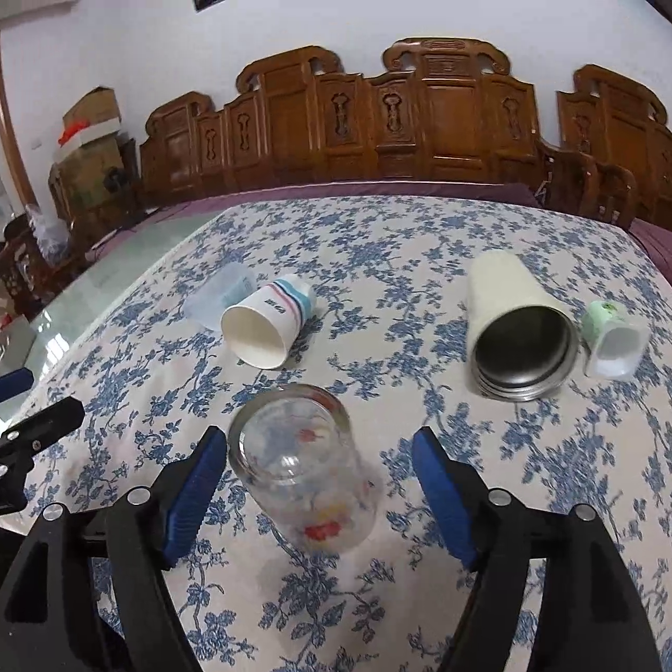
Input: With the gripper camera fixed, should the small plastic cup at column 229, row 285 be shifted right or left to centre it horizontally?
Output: Right.
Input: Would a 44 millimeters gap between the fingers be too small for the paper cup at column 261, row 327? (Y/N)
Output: Y.
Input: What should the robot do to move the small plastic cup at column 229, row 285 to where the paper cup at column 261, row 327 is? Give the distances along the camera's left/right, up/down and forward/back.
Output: Right by 49 millimeters, down by 53 millimeters, back by 66 millimeters.
